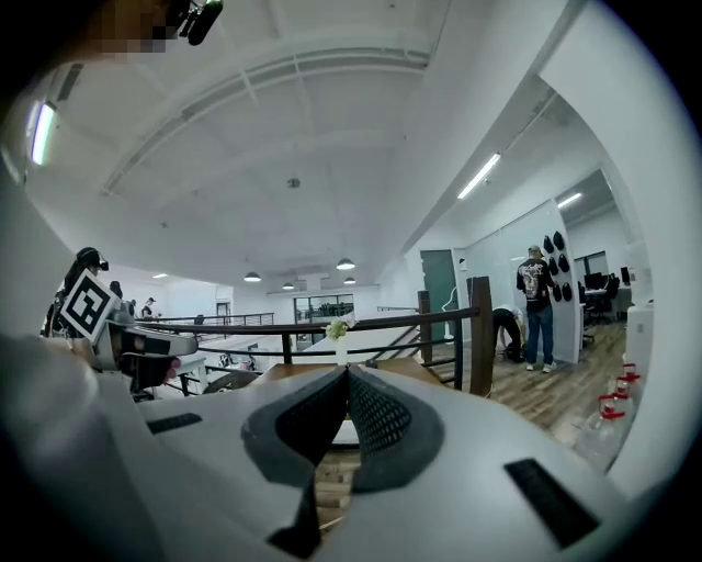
- Find the distance between the surface at x=417, y=183 and the camera. (in m)
- ~1.92 m
- What depth does the camera see the surface at x=307, y=215 at? (in m)
- ~3.87 m
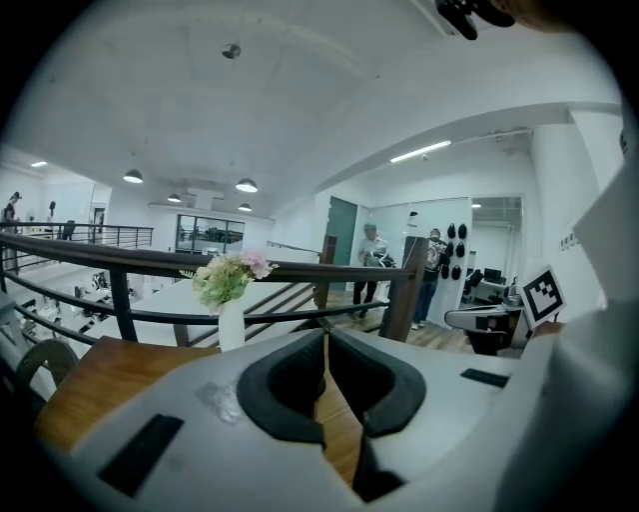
- Find the distance between the surface at x=361, y=220 and the camera. (in m)
- ~3.87 m
- What depth does the camera see the surface at x=442, y=209 at? (in m)
- ~2.35 m
